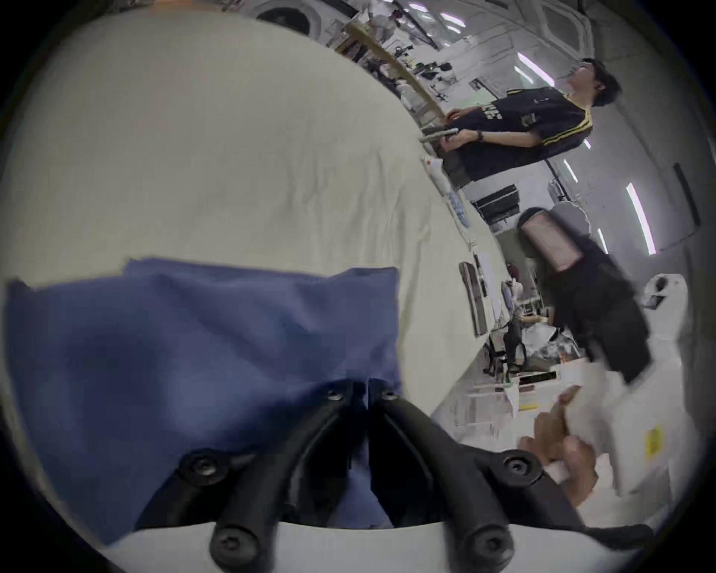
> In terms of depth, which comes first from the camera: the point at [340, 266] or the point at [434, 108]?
The point at [340, 266]
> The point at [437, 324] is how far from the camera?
Approximately 11 inches
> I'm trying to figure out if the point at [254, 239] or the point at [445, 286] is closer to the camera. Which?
The point at [254, 239]
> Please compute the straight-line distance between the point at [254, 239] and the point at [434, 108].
Approximately 81 inches
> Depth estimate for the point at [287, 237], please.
Approximately 6 inches
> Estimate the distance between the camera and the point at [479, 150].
Approximately 25 inches
